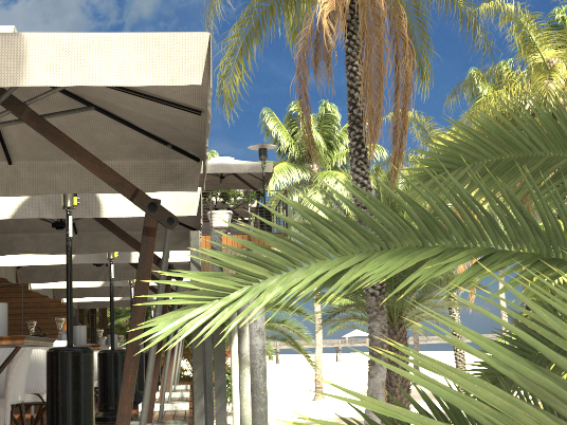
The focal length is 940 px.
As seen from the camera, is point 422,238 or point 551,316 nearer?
point 551,316

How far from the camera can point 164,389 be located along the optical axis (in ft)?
25.8

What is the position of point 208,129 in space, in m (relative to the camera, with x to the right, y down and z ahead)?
(-0.35, -0.39, 4.38)

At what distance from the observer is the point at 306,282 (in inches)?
96.3

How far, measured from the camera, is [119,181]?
4.70 meters

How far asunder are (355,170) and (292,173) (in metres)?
29.9

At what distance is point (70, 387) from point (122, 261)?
4.23 metres

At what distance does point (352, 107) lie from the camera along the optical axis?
18291 millimetres

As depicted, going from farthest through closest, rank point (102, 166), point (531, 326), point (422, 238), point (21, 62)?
point (102, 166), point (21, 62), point (422, 238), point (531, 326)

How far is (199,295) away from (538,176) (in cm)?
156

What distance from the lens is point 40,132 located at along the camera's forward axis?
4.70 metres

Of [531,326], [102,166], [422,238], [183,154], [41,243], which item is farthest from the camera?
[41,243]

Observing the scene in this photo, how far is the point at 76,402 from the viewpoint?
6.00m

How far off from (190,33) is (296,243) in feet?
4.39

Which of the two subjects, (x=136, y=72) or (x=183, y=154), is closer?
(x=136, y=72)

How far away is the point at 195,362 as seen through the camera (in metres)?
2.62

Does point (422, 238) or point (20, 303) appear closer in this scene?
point (422, 238)

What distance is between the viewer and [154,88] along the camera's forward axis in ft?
15.2

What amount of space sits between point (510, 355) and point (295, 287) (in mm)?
1120

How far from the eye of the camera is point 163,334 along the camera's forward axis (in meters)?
2.55

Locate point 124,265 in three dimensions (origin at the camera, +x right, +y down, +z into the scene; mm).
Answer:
(-2129, 716, 12527)

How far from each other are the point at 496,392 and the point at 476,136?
2.63 meters

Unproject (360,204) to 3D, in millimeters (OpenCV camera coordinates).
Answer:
(1481, -150, 18127)
